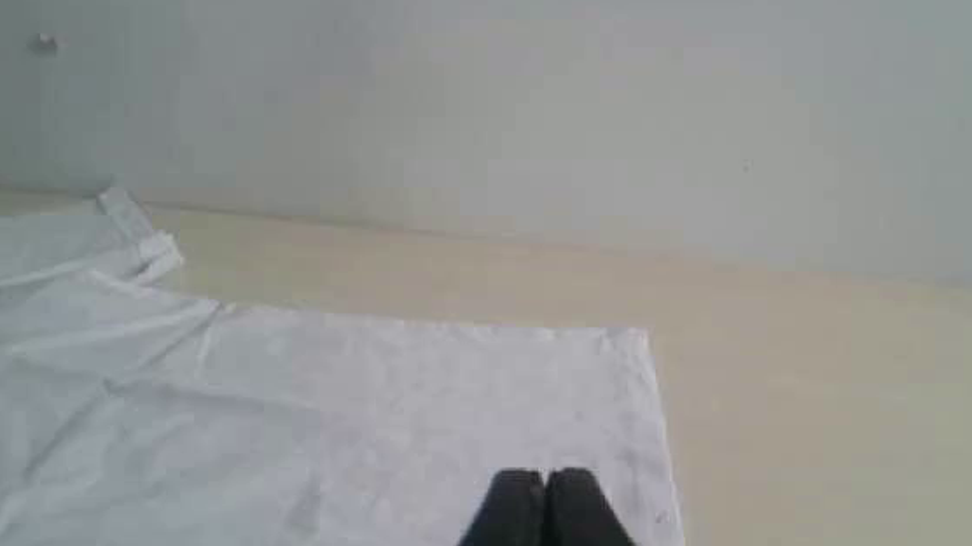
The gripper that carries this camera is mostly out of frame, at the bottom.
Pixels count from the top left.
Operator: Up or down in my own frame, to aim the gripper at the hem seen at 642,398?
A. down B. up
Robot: A
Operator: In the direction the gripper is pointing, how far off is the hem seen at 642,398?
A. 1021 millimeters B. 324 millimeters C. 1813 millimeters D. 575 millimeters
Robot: B
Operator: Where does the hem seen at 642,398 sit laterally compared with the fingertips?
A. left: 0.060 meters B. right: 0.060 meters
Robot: B
